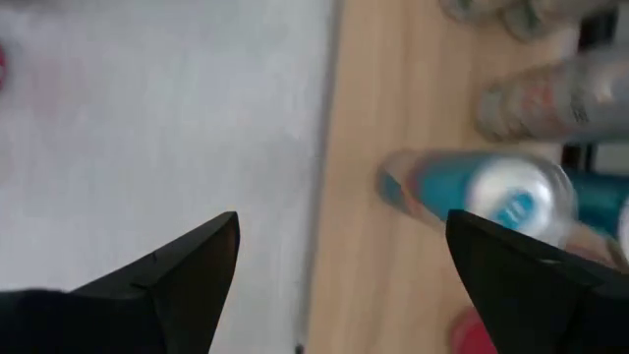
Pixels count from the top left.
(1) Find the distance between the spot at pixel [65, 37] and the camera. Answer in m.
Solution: Close to 0.281 m.
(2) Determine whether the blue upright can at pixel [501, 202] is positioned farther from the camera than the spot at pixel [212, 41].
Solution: nope
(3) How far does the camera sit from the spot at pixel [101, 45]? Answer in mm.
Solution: The spot at pixel [101, 45] sits about 284 mm away.
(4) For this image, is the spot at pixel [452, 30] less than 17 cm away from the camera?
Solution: nope
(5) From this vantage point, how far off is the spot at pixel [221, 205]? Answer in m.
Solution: 0.309 m, roughly.
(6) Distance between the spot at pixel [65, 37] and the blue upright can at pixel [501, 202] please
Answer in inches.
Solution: Estimated: 14.2 in.
